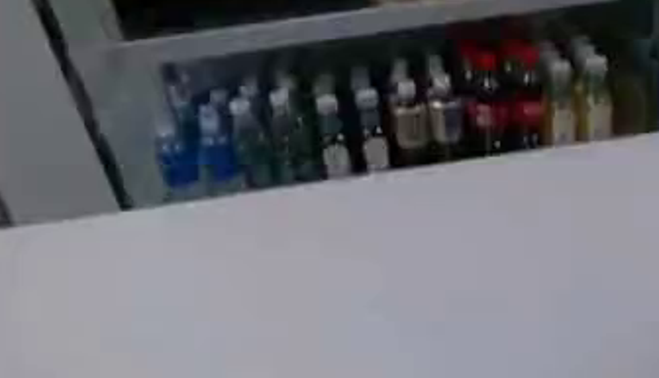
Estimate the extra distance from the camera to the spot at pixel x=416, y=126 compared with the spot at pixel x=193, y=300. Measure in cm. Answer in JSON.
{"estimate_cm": 84.9}
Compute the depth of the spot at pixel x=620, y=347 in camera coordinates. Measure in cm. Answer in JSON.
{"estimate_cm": 26.0}
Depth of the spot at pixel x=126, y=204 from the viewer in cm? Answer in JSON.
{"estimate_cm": 120.4}
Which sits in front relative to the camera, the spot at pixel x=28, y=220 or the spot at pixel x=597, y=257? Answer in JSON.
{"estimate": "spot at pixel x=597, y=257"}
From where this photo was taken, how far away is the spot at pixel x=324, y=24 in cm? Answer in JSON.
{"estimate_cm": 111.5}
